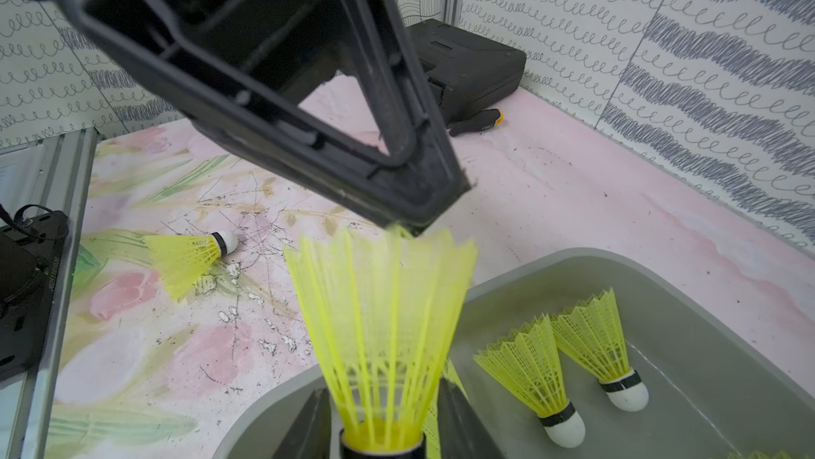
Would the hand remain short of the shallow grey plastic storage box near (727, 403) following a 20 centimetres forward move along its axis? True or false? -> False.
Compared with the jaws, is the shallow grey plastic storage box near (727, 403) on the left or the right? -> Right.
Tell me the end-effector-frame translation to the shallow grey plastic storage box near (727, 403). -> Right: 24.5 centimetres, down: 11.0 centimetres, forward: 7.9 centimetres.
